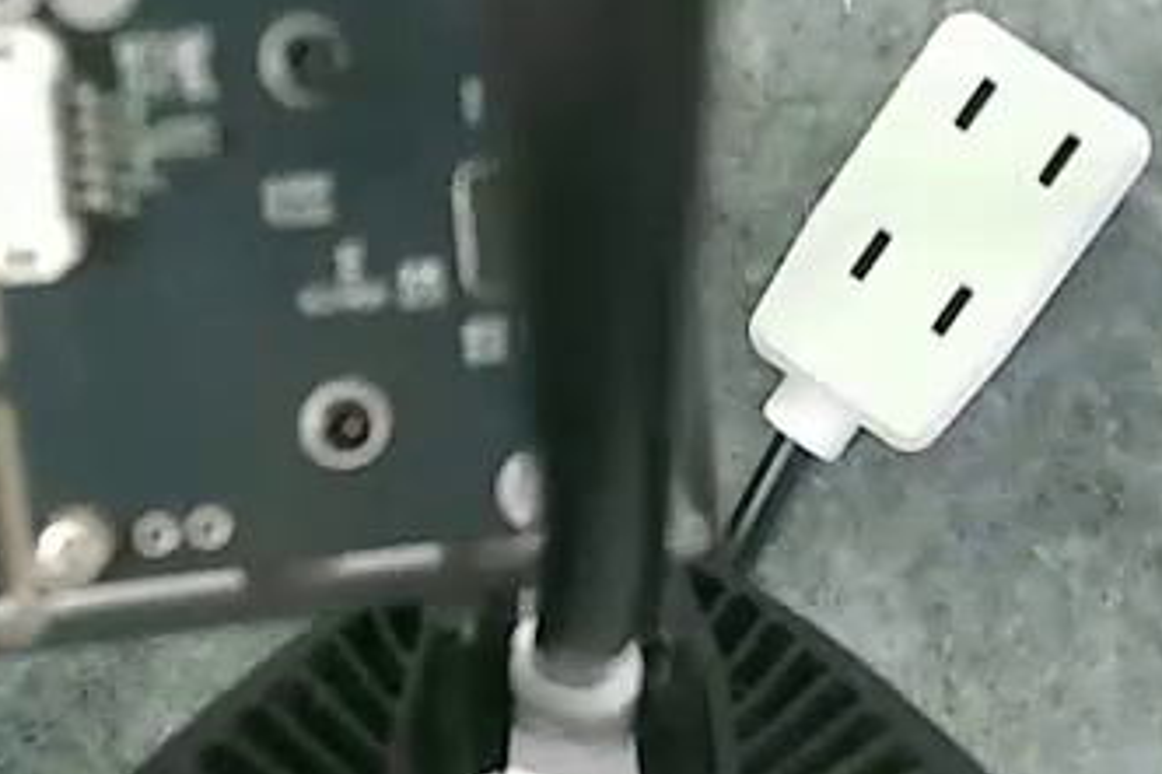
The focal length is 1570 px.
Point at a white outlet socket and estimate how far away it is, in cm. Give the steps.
Location: (943, 229)
Edge pixels: (799, 443), (1060, 70)
Span in pixels = sqrt((1060 - 799)^2 + (443 - 70)^2) = 455 px
Physical span ≈ 5.6 cm
Distance from the camera = focal length * physical span / span in pixels = 1570 * 5.6 / 455 = 19.3 cm
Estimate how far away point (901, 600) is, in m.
0.211
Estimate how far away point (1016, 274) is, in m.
0.193
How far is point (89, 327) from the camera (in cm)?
9.4
